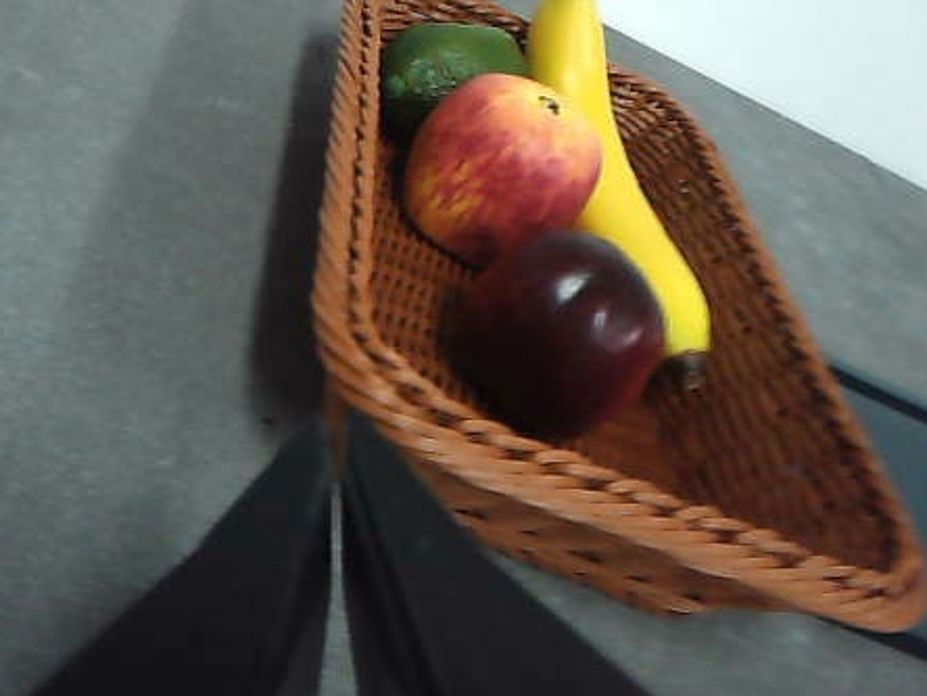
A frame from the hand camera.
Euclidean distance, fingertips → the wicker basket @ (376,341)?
106 mm

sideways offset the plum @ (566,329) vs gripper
Right: 68 mm

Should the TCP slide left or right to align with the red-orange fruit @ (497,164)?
Right

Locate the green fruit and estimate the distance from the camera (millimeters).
(443,65), 391 mm

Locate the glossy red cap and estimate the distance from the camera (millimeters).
No glossy red cap in view

